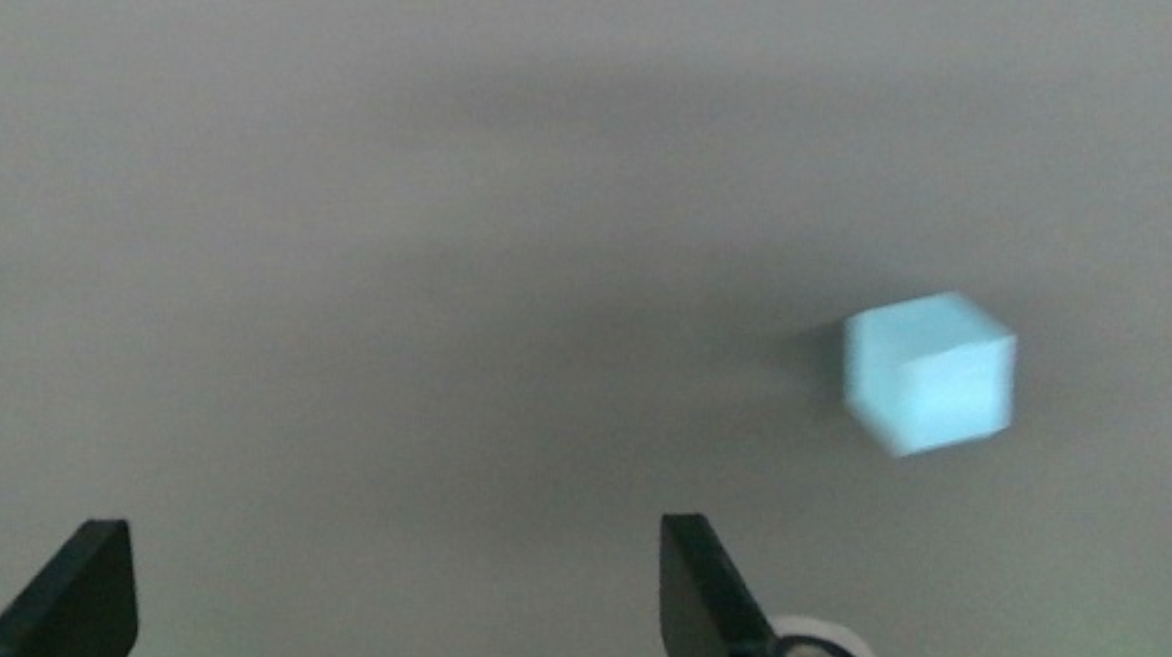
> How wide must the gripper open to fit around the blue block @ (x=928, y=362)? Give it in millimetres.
~93 mm
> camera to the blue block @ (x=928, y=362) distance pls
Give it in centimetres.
~49.6 cm
